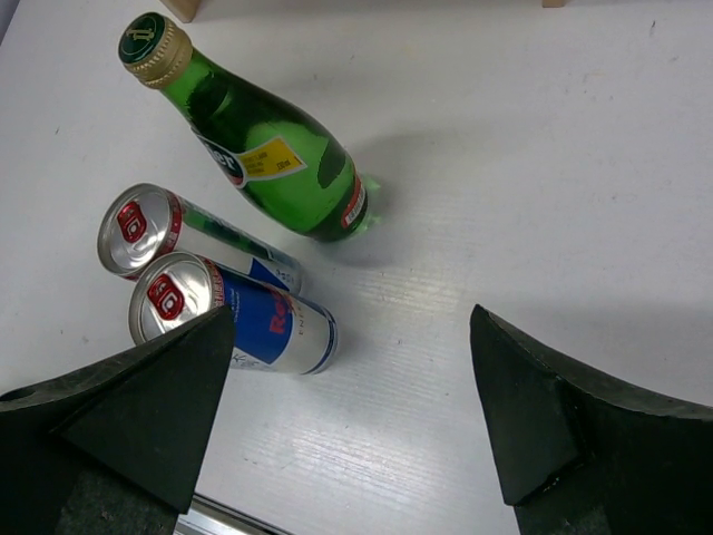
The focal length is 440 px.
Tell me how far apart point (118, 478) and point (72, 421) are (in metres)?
0.02

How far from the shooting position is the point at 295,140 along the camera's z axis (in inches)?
9.35

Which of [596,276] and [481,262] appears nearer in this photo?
[596,276]

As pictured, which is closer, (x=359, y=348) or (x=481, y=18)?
(x=359, y=348)

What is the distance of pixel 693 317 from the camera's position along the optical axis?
0.23 meters

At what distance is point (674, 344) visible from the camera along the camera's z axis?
235 millimetres

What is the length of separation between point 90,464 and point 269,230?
297mm

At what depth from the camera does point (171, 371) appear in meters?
0.10

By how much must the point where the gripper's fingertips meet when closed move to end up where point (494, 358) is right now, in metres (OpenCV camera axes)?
(0.040, 0.007, -0.030)

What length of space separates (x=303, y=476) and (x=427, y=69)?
12.38 inches

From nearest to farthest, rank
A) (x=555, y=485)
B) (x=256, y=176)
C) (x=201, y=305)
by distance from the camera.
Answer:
(x=555, y=485)
(x=201, y=305)
(x=256, y=176)

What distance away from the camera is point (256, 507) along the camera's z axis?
0.30m

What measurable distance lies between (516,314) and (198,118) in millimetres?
210

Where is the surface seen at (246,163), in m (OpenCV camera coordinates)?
(-0.062, -0.053, 0.228)

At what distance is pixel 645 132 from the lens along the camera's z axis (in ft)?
0.88

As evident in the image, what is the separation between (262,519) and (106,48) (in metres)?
0.56

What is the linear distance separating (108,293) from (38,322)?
0.326 feet

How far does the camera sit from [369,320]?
308 millimetres

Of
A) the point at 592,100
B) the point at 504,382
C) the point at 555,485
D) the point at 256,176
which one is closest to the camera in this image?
the point at 555,485

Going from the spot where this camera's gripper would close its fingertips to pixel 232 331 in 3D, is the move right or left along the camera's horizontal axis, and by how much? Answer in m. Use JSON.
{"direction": "left", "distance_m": 0.040}

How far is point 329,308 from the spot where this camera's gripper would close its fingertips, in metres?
0.17

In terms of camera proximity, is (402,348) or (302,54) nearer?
(402,348)

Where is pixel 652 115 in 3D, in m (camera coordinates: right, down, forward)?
(0.179, -0.093, 0.270)

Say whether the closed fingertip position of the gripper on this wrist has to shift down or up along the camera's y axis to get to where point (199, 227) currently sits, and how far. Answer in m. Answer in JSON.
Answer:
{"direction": "up", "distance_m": 0.039}

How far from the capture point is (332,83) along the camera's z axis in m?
0.38

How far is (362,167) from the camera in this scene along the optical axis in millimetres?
342

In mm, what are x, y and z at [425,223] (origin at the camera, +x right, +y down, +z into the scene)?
(42, -29, 310)
